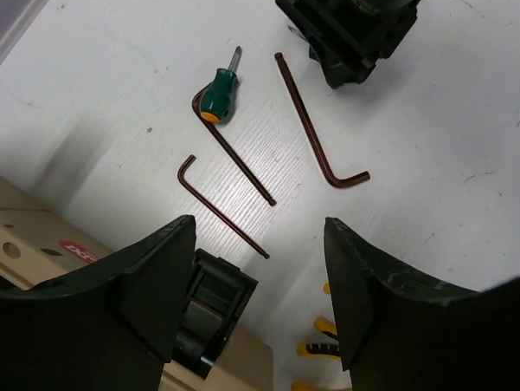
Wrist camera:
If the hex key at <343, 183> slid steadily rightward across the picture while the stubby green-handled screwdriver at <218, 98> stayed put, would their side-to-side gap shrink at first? no
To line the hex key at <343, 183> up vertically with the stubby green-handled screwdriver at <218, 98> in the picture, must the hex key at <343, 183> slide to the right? no
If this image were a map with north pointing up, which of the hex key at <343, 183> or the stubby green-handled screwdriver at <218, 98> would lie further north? the stubby green-handled screwdriver
